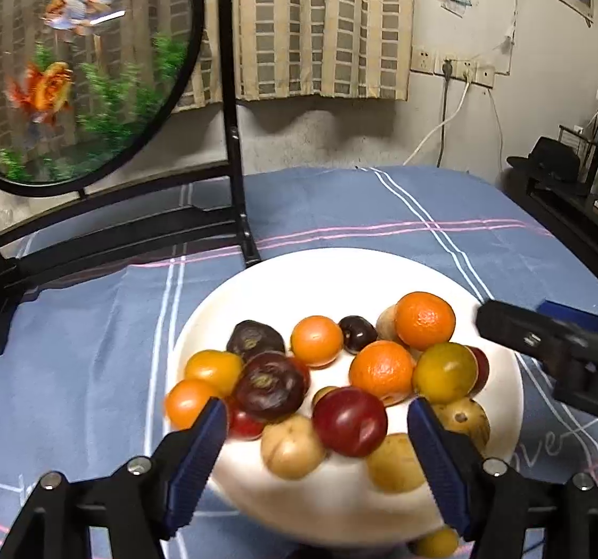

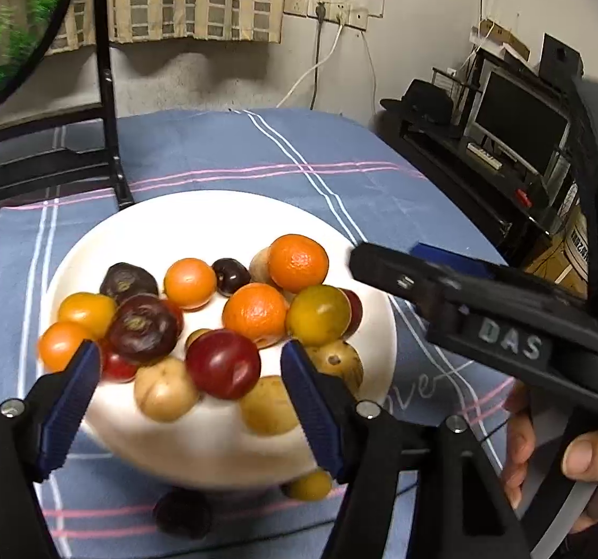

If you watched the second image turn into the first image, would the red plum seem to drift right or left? Right.
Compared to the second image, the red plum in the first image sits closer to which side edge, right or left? Right.
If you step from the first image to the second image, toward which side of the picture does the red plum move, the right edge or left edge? Left edge.
